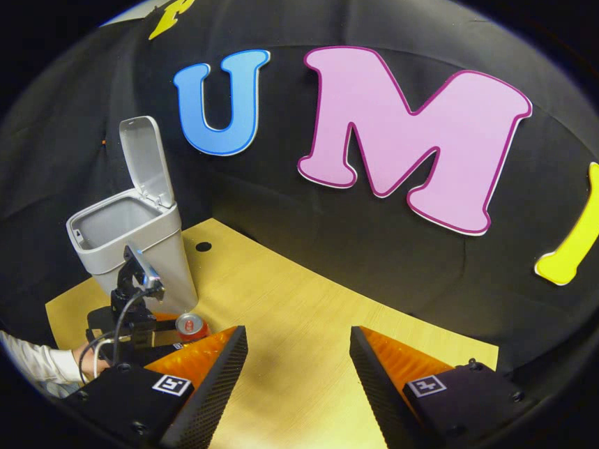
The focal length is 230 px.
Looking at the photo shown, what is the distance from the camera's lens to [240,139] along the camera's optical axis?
47.1cm

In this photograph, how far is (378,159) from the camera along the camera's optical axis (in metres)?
0.326

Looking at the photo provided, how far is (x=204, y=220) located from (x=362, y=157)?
682 mm

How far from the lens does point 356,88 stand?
0.281 m

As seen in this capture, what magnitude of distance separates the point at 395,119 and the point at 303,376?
20.92 inches

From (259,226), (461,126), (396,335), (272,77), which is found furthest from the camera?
(259,226)

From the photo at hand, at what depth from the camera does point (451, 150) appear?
247mm

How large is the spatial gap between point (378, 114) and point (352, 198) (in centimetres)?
17.9

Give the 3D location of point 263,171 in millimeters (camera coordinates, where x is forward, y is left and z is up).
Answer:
(498, 81, 141)

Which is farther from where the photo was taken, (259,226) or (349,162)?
(259,226)

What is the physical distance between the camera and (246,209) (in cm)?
63.9

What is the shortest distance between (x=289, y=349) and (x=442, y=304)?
1.175ft

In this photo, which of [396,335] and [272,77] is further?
[396,335]

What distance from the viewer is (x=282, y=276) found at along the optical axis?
603mm

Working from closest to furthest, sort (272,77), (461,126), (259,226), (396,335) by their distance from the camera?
(461,126)
(272,77)
(396,335)
(259,226)

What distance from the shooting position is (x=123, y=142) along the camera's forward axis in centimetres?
35.4

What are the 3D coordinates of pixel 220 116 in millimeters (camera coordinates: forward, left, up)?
(463, 189, 302)

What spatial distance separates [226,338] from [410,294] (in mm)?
454

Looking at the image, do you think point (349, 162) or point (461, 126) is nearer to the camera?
point (461, 126)

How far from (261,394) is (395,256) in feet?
1.318

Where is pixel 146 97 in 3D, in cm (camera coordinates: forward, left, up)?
(54.8, 55.7, 55.5)

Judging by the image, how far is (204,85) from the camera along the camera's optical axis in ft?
1.388

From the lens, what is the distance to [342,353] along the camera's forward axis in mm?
392
